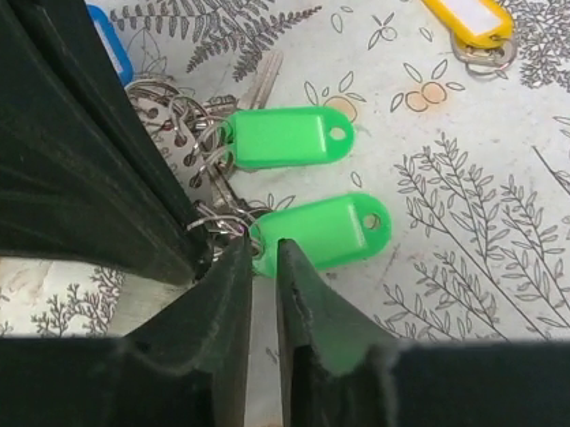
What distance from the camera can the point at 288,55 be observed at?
0.20 metres

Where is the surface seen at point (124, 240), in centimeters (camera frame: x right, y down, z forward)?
(-3.9, 0.7, 12.9)

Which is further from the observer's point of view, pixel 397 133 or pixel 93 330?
pixel 397 133

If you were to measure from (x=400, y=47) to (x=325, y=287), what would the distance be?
133 millimetres

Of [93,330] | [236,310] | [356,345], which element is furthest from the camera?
[93,330]

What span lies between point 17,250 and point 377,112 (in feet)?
0.42

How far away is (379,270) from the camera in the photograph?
0.17 m

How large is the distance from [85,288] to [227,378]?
0.11m

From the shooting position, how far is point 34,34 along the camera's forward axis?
99 mm

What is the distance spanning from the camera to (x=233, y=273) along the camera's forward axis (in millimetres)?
115

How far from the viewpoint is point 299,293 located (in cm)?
10.2

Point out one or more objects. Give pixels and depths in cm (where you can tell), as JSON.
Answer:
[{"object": "yellow-tagged key", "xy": [462, 3], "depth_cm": 21.1}, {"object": "blue tag", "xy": [108, 45]}]

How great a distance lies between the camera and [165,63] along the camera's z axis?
0.20 meters

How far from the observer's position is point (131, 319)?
0.17 meters

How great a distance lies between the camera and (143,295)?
170 millimetres

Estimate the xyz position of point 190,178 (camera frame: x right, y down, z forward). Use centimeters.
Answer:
(-3.3, -1.2, 18.4)

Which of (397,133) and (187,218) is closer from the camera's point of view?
(187,218)

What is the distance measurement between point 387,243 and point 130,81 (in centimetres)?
11.2
